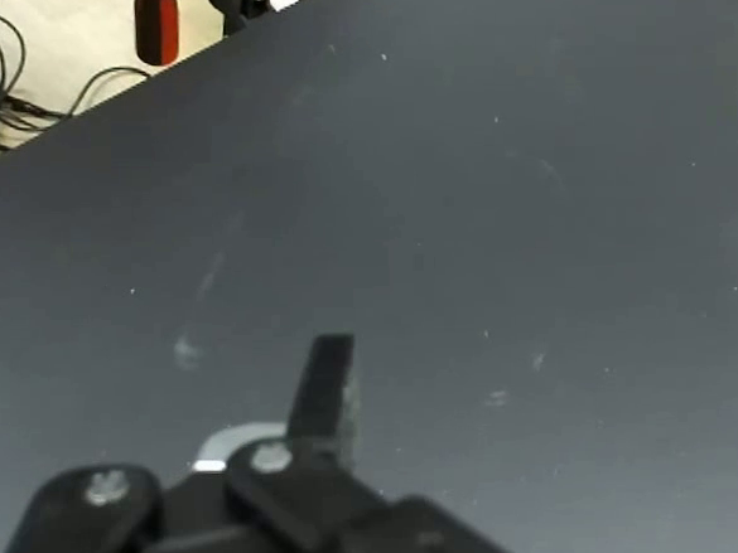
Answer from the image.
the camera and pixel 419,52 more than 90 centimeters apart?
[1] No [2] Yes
[1] No
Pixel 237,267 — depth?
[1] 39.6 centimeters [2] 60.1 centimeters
[1] 39.6 centimeters
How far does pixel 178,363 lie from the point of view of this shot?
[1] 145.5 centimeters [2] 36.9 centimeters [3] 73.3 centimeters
[2] 36.9 centimeters
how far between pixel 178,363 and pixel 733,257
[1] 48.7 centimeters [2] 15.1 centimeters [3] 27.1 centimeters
[3] 27.1 centimeters
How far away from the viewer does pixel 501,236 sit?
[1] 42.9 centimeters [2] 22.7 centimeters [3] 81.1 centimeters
[1] 42.9 centimeters
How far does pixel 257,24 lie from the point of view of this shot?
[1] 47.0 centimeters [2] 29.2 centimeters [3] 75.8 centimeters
[1] 47.0 centimeters
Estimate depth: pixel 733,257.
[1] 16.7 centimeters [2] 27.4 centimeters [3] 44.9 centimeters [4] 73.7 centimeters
[3] 44.9 centimeters
